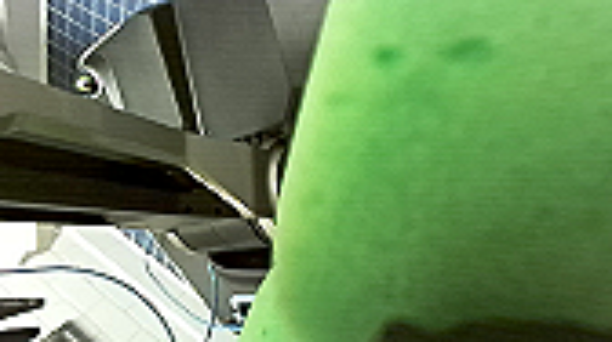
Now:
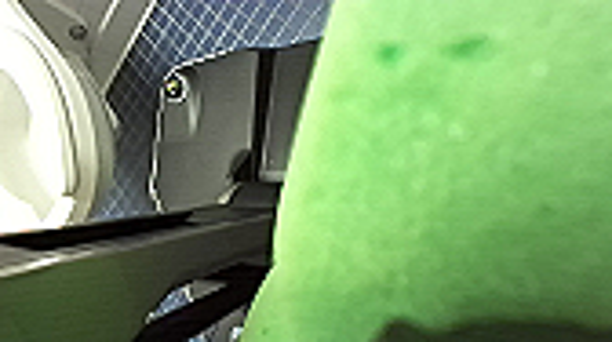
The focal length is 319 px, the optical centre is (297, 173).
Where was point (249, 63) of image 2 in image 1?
[147, 31]
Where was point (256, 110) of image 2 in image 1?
[174, 83]
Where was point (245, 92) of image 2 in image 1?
[156, 66]
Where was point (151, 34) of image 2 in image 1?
[62, 19]
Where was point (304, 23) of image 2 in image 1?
out of view
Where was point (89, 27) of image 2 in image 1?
out of view
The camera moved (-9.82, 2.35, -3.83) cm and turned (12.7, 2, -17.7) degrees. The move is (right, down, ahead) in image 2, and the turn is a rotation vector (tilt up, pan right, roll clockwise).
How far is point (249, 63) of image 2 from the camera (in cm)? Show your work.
In image 1: (147, 31)
Lens distortion: small
Corrected for the turn = (147, 31) rotated by (-12.7, -2, 17.7) degrees = (183, 70)
Disparity in x = 183 − 249 = -66 px
Pixels from centre = 183 − 297 = -114 px
Depth = (focal length × move right − pixels from centre × move ahead) / disparity = (319 × (-9.82) − (-114) × (-3.83)) / (-66) = (-3132.58 − 436.62) / (-66) = -3569.2 / (-66) = 54.1 cm
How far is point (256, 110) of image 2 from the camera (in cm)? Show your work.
In image 1: (174, 83)
Lens distortion: small
Corrected for the turn = (174, 83) rotated by (-12.7, -2, 17.7) degrees = (189, 121)
Disparity in x = 189 − 256 = -67 px
Pixels from centre = 189 − 297 = -108 px
Depth = (focal length × move right − pixels from centre × move ahead) / disparity = (319 × (-9.82) − (-108) × (-3.83)) / (-67) = (-3132.58 − 413.64) / (-67) = -3546.22 / (-67) = 52.9 cm
